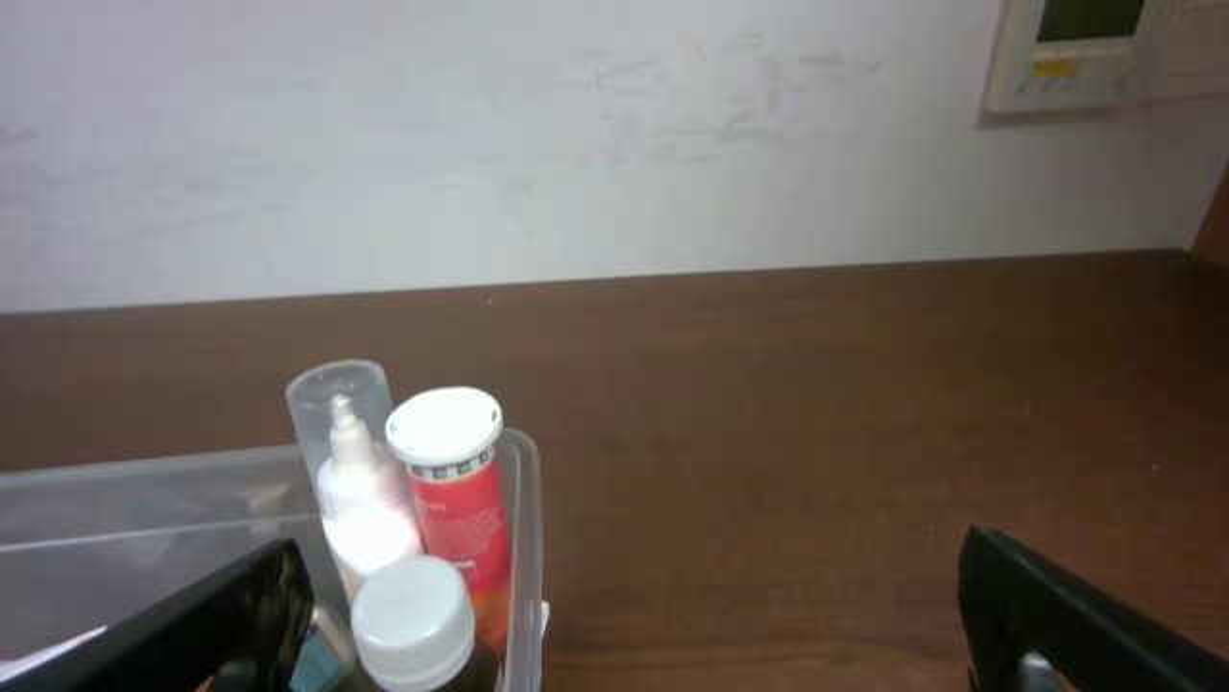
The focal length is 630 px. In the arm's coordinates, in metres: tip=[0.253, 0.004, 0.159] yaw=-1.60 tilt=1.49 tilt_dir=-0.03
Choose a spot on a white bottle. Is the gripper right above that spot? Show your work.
White bottle: at (365, 498)
Going straight down, the gripper lands: below the picture
Error right in the picture ≈ -0.081 m
Error up in the picture ≈ 0.082 m
Picture right, in the arm's axes = (cos(yaw), sin(yaw)) = (cos(-1.60), sin(-1.60)) = (-0.029, -1.000)
Picture up, in the arm's axes = (-sin(yaw), cos(yaw)) = (1.000, -0.029)
Move = error right × picture right + error up × picture up = -0.081 × (-0.029, -1.000) + 0.082 × (1.000, -0.029) = (0.084, 0.079) m
Goal = tip + move = (0.253, 0.004) + (0.084, 0.079) = (0.337, 0.083) m
Length of the move = √(0.084² + 0.079²) = 0.115 m
Lined up (within 0.02 m)? 0.115 ≥ 0.02, so no
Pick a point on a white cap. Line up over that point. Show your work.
White cap: at (411, 612)
Going straight down, the gripper lands: below the picture
Error right in the picture ≈ -0.053 m
Error up in the picture ≈ 0.038 m
Picture right, in the arm's axes = (cos(yaw), sin(yaw)) = (cos(-1.60), sin(-1.60)) = (-0.029, -1.000)
Picture up, in the arm's axes = (-sin(yaw), cos(yaw)) = (1.000, -0.029)
Move = error right × picture right + error up × picture up = -0.053 × (-0.029, -1.000) + 0.038 × (1.000, -0.029) = (0.040, 0.052) m
Goal = tip + move = (0.253, 0.004) + (0.040, 0.052) = (0.293, 0.056) m
Length of the move = √(0.040² + 0.052²) = 0.066 m
Already lined up (within 0.02 m)? 0.066 ≥ 0.02, so no
